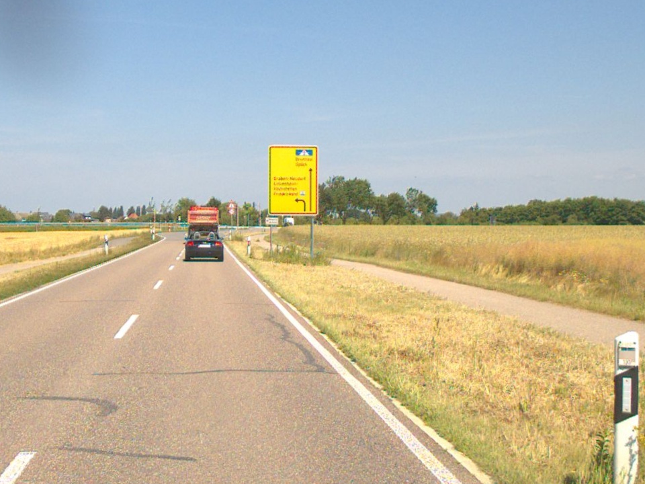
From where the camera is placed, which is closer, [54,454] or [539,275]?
[54,454]

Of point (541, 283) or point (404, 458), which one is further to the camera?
point (541, 283)

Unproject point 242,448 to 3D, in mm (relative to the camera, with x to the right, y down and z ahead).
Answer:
(-560, 1376, 7570)

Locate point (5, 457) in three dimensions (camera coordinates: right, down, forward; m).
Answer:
(-2.13, 1.38, 7.16)

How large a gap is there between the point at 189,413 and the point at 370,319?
1018cm

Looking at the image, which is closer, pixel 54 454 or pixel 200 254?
pixel 54 454

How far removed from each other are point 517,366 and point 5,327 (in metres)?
7.91

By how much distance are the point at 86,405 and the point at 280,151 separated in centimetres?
4030

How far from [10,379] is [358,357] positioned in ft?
14.1

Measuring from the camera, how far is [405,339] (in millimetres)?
15700

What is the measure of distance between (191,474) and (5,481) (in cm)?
117

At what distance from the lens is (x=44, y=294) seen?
24727 mm

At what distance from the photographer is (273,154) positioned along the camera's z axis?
49307mm

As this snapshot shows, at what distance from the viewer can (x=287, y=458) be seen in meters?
7.36

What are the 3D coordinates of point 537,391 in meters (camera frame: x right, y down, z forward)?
(2.14, 1.43, 11.15)

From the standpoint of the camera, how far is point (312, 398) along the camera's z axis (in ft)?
32.5

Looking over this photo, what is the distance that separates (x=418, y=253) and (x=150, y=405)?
43793mm

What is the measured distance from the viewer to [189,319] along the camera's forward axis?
59.9 ft

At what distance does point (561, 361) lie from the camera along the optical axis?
14021mm

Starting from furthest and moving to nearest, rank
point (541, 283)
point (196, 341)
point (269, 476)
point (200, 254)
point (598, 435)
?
point (200, 254) > point (541, 283) > point (196, 341) > point (598, 435) > point (269, 476)

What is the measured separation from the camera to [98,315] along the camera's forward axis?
18.8 m

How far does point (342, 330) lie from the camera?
52.2ft

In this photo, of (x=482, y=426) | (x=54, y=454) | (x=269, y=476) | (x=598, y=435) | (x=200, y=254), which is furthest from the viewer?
(x=200, y=254)
